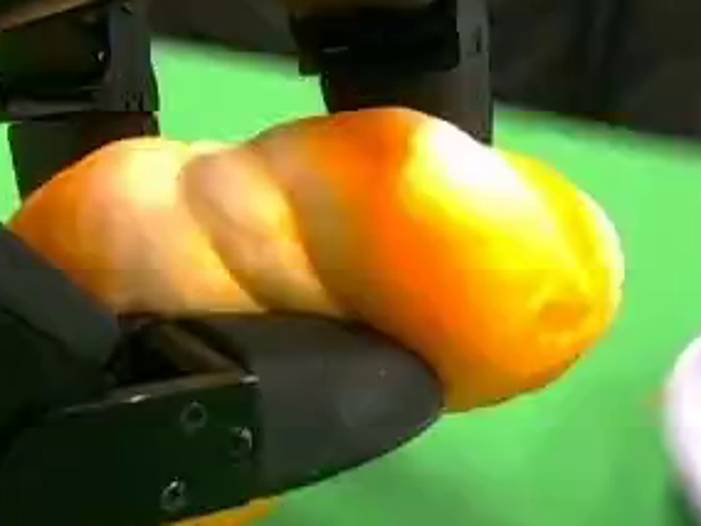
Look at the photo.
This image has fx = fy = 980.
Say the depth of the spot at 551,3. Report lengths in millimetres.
About 957 millimetres.
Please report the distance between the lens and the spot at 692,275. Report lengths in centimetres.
About 34.5 centimetres.
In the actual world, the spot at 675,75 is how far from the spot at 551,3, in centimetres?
About 13.9 centimetres.
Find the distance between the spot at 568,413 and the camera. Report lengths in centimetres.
About 25.4 centimetres.
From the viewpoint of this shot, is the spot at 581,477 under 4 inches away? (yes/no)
No.
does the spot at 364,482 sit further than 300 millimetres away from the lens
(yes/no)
No.
